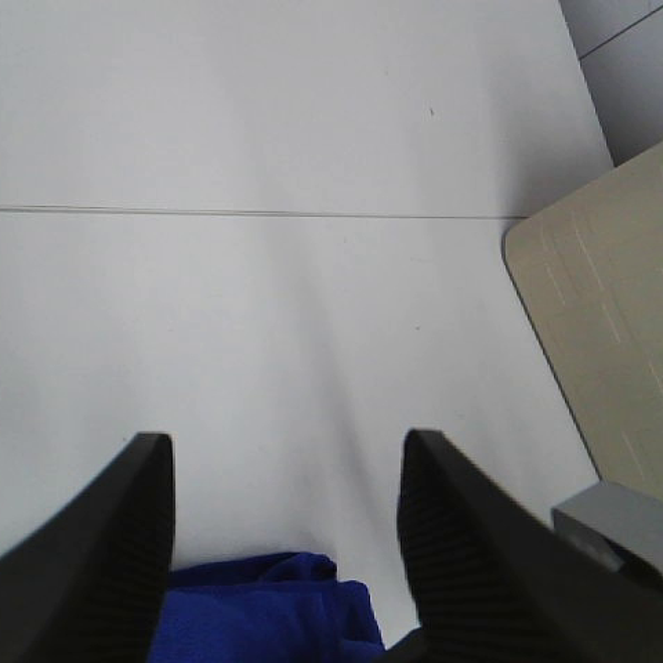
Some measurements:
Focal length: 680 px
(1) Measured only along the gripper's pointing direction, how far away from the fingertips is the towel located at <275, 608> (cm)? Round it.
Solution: 16cm.
